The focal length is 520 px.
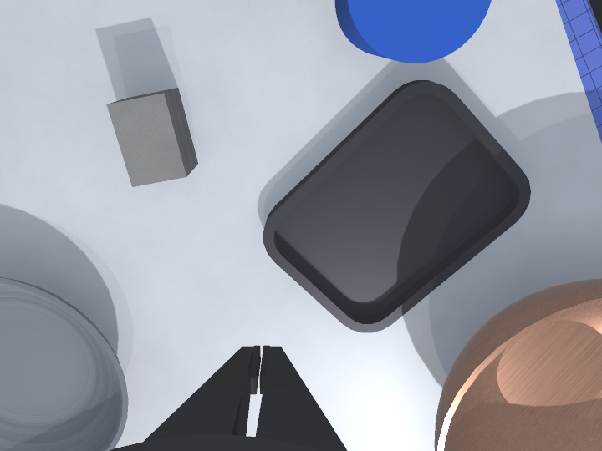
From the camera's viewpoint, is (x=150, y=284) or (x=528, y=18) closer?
(x=528, y=18)

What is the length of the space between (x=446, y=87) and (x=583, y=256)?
12.5cm

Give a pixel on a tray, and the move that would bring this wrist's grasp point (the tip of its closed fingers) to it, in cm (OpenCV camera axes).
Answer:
(396, 207), offset (6.0, -4.2, 13.9)

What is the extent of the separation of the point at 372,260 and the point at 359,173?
50 mm

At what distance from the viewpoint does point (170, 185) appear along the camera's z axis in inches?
10.81

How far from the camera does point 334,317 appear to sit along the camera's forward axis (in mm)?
300

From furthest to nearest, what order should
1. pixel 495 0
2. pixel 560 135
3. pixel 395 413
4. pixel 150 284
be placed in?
pixel 395 413
pixel 150 284
pixel 560 135
pixel 495 0

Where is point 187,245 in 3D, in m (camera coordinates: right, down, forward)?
(-0.062, 0.011, 0.286)

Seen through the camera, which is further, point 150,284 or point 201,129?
point 150,284

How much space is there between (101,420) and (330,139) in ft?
0.69

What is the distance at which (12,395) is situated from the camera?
31.6 centimetres

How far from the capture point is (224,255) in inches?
11.31

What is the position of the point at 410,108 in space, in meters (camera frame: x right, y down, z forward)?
(0.054, -0.058, 0.256)

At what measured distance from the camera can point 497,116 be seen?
10.25 inches

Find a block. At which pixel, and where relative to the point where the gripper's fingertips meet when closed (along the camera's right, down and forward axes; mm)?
[154,137], offset (-57, -73, 103)

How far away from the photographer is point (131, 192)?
10.86 inches

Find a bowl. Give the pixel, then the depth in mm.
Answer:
[529,377], 307 mm

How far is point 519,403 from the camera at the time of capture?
313 mm

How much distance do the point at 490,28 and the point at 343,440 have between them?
0.25 m

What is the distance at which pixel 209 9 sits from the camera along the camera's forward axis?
0.24 m
